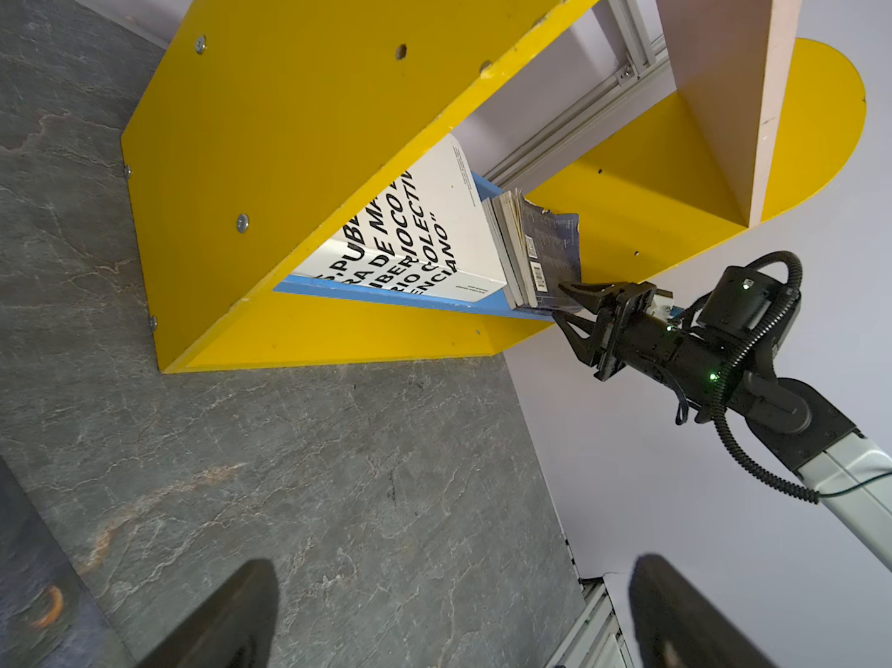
Prompt: Need the left-right offset of the white book at (415, 245) wrt the fingertips. Answer in m.
Response: Looks like 0.018 m left.

Prompt: How much more forward travel do the fingers need to be level with the white book at (415, 245) in m?
Response: Something like 0.239 m.

Prompt: vertical offset, wrist-cam image, gripper line to the white book at (415, 245)
Answer in m.
Response: Should be 0.010 m up.

